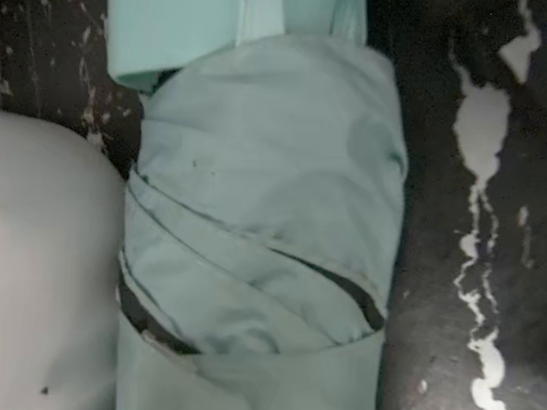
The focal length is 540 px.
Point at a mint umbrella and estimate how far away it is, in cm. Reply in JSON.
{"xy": [247, 307], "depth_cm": 10.1}
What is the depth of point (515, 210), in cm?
12.0
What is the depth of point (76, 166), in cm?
13.2
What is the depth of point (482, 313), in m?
0.128
